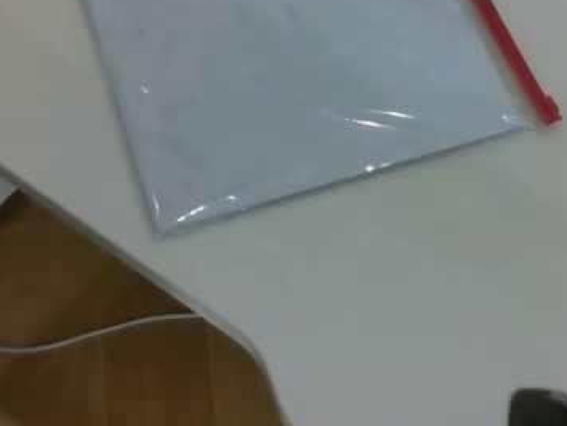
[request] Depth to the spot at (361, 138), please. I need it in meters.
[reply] 0.549 m
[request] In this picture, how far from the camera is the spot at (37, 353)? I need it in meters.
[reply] 1.438 m
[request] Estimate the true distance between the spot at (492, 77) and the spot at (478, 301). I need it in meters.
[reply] 0.144 m
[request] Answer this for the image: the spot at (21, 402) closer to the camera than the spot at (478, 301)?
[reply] No
